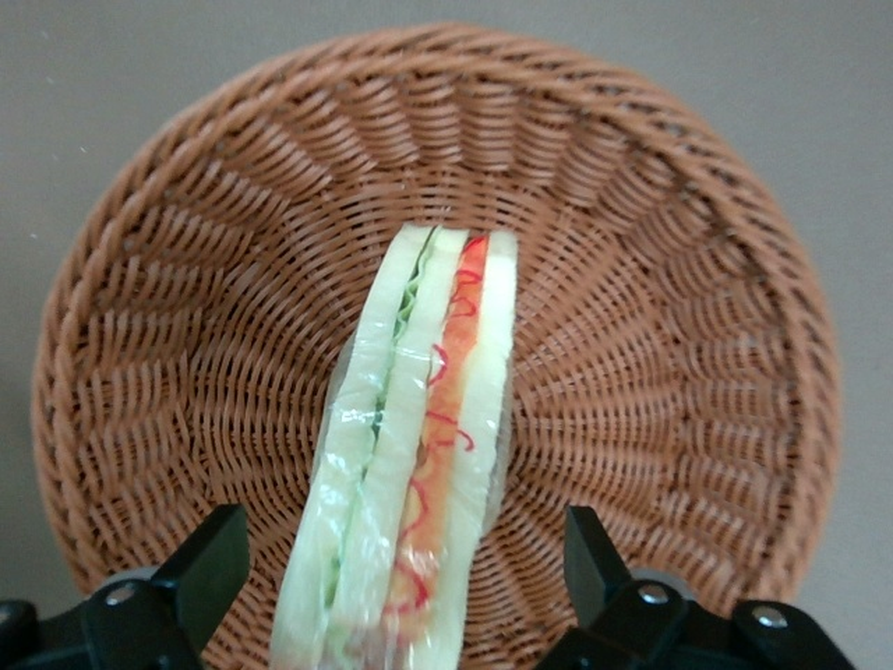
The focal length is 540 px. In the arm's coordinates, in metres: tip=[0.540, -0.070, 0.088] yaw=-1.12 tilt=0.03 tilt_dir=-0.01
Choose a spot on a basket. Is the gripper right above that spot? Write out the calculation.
Basket: pixel (674, 411)
Where the gripper would land: (410, 515)
Offset right in the picture ≈ 0.113 m
Offset up in the picture ≈ 0.010 m
Picture right, in the arm's axes = (cos(yaw), sin(yaw)) = (cos(-1.12), sin(-1.12)) = (0.436, -0.900)
Picture up, in the arm's axes = (-sin(yaw), cos(yaw)) = (0.900, 0.436)
Move = offset right × picture right + offset up × picture up = 0.113 × (0.436, -0.900) + 0.010 × (0.900, 0.436) = (0.058, -0.097) m
Goal = tip + move = (0.540, -0.070) + (0.058, -0.097) = (0.598, -0.167) m
Length of the move = √(0.058² + (-0.097)²) = 0.113 m
Lined up (within 0.02 m)? 0.113 ≥ 0.02, so no
